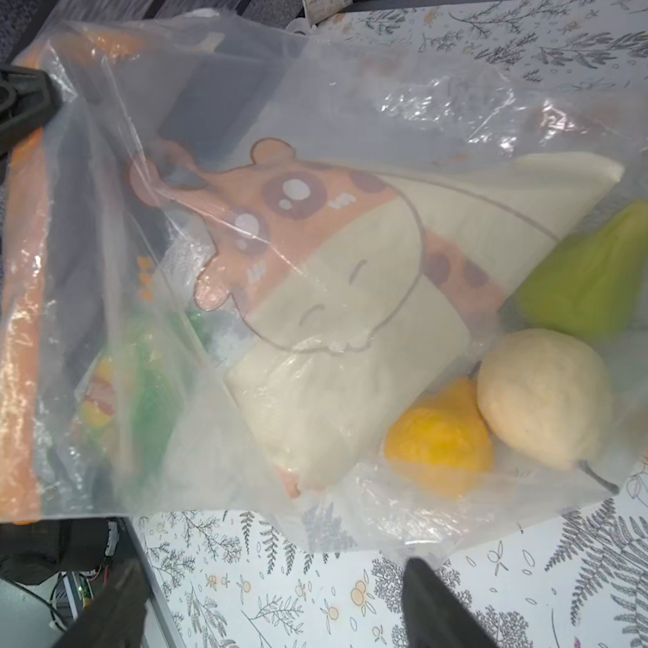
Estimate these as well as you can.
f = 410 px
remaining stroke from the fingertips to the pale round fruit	10.5 centimeters.
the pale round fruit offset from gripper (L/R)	Right: 12.9 centimeters.
